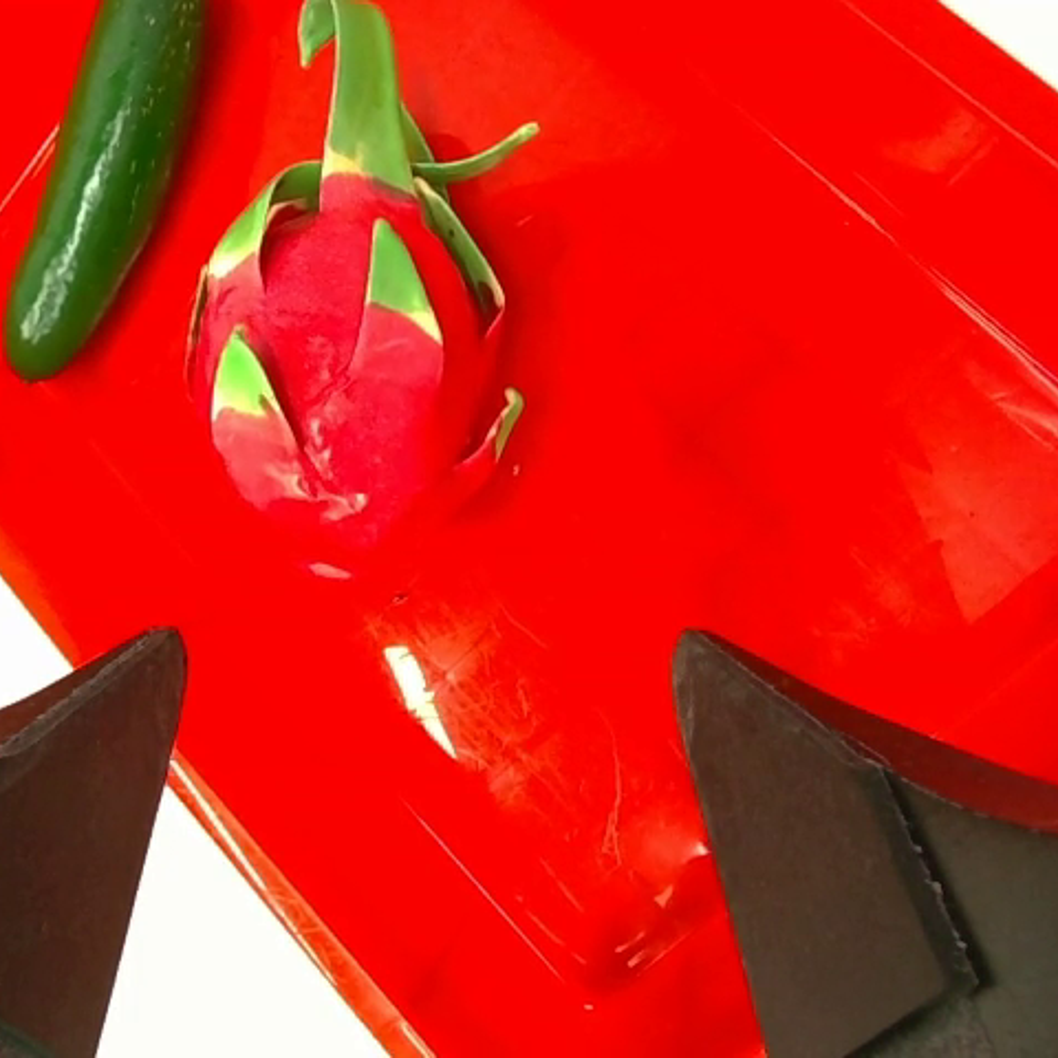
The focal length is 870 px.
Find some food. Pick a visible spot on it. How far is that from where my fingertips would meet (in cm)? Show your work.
Where the fingertips would meet: at (423, 651), depth ≈ 14.9 cm
Food: at (128, 109), depth ≈ 30.5 cm
Ahead = object depth - fingertip depth = 30.5 - 14.9 = 15.6 cm
Right of the fingertips ≈ -10.7 cm
Down from the fingertips ≈ -17.3 cm
Total distance = √(ahead² + right² + down²) = √(15.6² + (-10.7)² + (-17.3)²) = 25.6 cm
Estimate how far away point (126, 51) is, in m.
0.302
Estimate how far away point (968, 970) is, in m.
0.068
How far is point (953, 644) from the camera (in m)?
0.265
